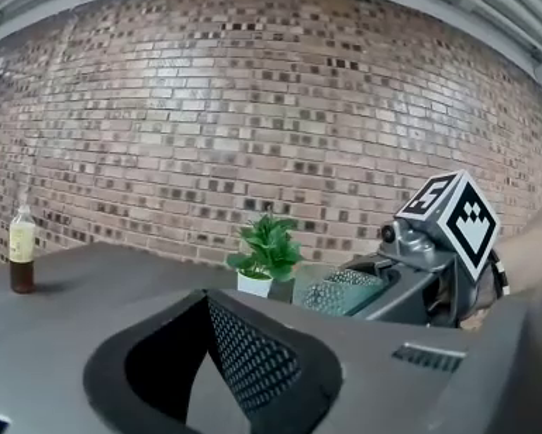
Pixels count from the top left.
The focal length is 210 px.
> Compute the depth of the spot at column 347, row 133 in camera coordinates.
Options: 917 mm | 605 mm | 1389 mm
917 mm
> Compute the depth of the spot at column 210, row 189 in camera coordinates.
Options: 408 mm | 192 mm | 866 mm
866 mm
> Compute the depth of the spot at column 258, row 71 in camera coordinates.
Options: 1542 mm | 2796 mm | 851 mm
851 mm
